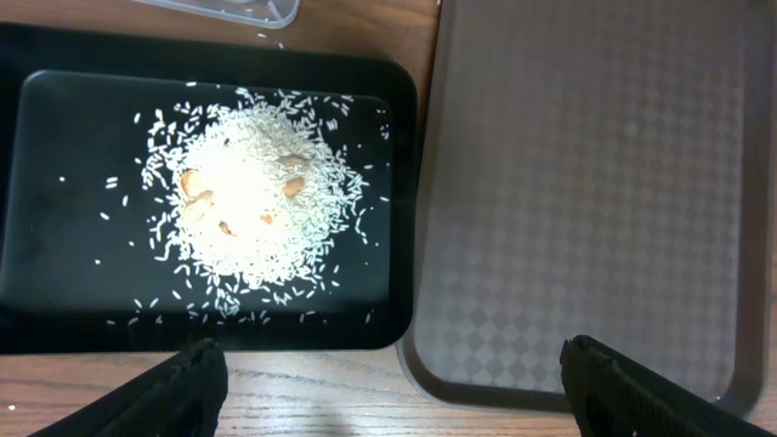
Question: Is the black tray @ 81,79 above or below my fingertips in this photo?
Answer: Above.

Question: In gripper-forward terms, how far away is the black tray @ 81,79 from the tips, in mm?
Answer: 206 millimeters.

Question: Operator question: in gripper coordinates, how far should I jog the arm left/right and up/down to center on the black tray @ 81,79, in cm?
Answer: 20.9 centimeters left, 4.1 centimeters up.

